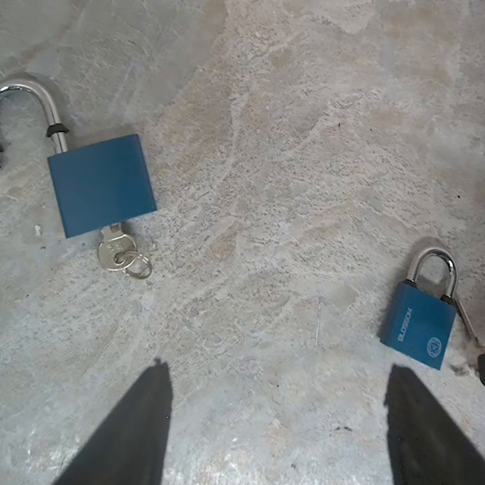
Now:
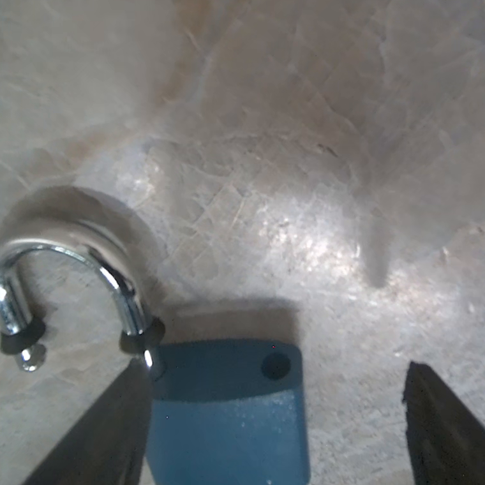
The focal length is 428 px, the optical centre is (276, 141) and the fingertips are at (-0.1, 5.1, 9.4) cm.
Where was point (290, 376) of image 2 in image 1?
[132, 136]
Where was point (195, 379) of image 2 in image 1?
[84, 148]
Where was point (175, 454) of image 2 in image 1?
[77, 186]
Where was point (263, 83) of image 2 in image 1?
[102, 20]
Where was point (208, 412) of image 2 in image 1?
[93, 152]
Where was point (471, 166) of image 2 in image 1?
[189, 42]
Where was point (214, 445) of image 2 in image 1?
[99, 177]
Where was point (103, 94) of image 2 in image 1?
[40, 30]
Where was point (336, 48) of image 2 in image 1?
[127, 5]
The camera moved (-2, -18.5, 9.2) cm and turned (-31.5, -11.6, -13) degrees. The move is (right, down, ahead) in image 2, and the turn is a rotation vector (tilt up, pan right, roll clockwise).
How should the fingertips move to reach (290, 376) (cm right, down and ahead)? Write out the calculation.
Match in image 1: (132, 136)
Lens distortion: small
With the camera's turn undone = (132, 136) rotated by (31.5, 11.6, 13) degrees = (242, -150)
Parallax in y = -150 − 376 = -526 px
Pixels from centre = -150 − 141 = -291 px
Depth = (focal length × move down − pixels from centre × move ahead) / parallax = (428 × (-18.5) − (-291) × 9.2) / (-526) = (-7918 − (-2677.2)) / (-526) = -5240.8 / (-526) = 10.0 cm
Right of the camera ≈ 0.3 cm
Down from the camera ≈ 5.1 cm
From the fingertips = (right, down, depth) − fingertips = (0.3, 5.1, 10.0) − (-0.1, 5.1, 9.4) = (0.4, 0.0, 0.6) cm
Is that point where the fingertips would close? yes
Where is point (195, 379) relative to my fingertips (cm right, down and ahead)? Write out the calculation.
Match in image 1: (84, 148)
Lens distortion: small
With the camera's turn undone = (84, 148) rotated by (31.5, 11.6, 13) degrees = (190, -143)
Parallax in y = -143 − 379 = -522 px
Pixels from centre = -143 − 141 = -284 px
Depth = (focal length × move down − pixels from centre × move ahead) / parallax = (428 × (-18.5) − (-284) × 9.2) / (-522) = (-7918 − (-2612.8)) / (-522) = -5305.2 / (-522) = 10.2 cm
Right of the camera ≈ -1.9 cm
Down from the camera ≈ 5.3 cm
From the fingertips = (right, down, depth) − fingertips = (-1.9, 5.3, 10.2) − (-0.1, 5.1, 9.4) = (-1.8, 0.2, 0.8) cm
Is that point where the fingertips would close? maybe
